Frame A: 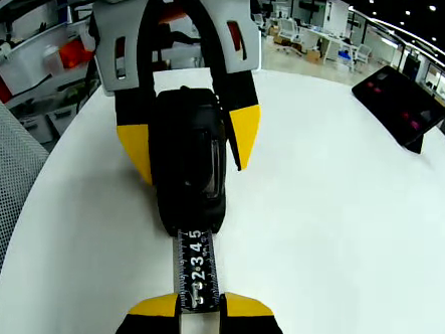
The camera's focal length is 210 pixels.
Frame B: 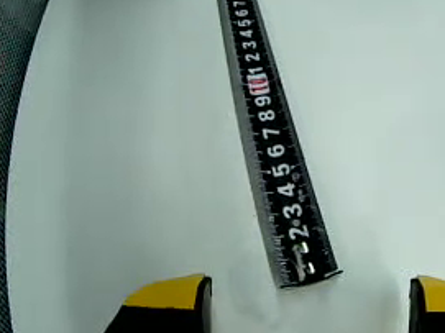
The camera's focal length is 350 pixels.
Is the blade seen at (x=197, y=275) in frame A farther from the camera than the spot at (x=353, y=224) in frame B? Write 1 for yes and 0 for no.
0
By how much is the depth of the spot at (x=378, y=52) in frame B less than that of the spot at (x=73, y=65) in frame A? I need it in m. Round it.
0.65 m
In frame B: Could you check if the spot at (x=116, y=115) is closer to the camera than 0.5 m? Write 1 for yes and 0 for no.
1
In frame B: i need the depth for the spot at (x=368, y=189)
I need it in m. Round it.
0.15 m
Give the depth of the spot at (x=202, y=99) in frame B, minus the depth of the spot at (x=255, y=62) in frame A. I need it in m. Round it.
0.07 m
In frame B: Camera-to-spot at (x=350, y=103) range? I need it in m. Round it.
0.17 m
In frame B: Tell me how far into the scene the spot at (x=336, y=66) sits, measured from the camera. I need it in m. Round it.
0.18 m
